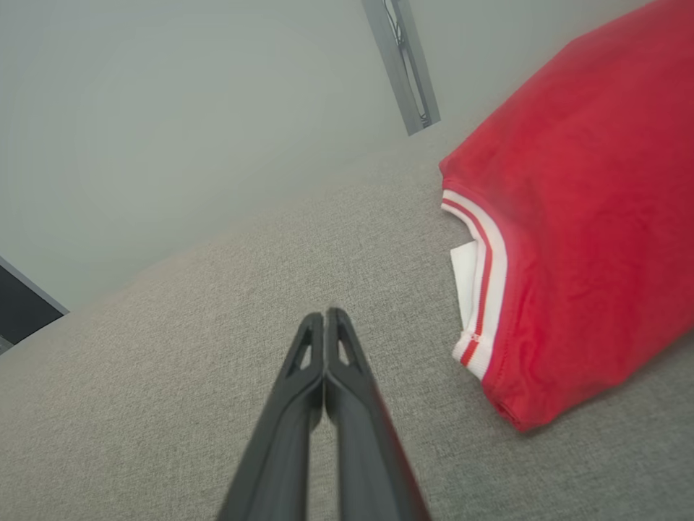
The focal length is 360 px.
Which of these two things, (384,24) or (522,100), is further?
(384,24)

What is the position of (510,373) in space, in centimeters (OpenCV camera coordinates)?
(6.9, 4.8, 15.6)

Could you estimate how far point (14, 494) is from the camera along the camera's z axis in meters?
0.247

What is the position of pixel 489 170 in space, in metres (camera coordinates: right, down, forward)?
(0.093, -0.059, 0.240)

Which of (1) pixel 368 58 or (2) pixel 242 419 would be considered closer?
(2) pixel 242 419

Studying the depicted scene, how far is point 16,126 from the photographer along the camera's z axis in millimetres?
568

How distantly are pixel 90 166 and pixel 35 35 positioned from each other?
0.719 feet

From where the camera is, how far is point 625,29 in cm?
18.8

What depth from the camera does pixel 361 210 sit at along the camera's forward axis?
13.04 inches

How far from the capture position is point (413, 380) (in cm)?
18.8

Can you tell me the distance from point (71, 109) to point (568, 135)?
73.6cm

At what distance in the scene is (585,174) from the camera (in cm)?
18.1

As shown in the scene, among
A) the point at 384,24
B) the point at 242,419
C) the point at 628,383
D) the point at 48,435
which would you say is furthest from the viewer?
the point at 384,24

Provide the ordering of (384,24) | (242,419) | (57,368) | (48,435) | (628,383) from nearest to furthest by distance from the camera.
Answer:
(628,383), (242,419), (48,435), (57,368), (384,24)

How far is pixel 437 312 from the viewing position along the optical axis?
21.2cm

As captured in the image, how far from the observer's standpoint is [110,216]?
69.2 cm

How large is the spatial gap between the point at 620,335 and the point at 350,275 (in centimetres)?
15.9

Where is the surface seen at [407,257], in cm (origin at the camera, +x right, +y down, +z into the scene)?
(4.2, -0.2, 25.5)

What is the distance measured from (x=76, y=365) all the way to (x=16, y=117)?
20.24 inches

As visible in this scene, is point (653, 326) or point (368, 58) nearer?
point (653, 326)

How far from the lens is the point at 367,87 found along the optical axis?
0.636m

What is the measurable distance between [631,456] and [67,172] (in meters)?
0.843

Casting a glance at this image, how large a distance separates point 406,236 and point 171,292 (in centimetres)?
25.7
